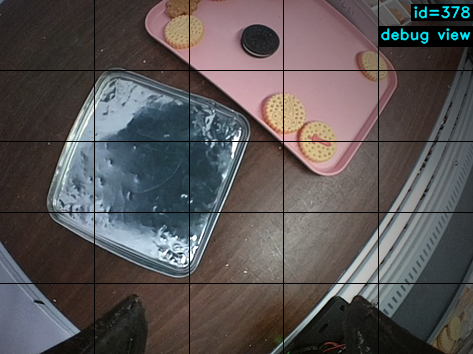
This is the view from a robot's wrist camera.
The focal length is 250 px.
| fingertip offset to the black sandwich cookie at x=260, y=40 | 1.7 centimeters right, 13.5 centimeters up, 24.7 centimeters forward. |
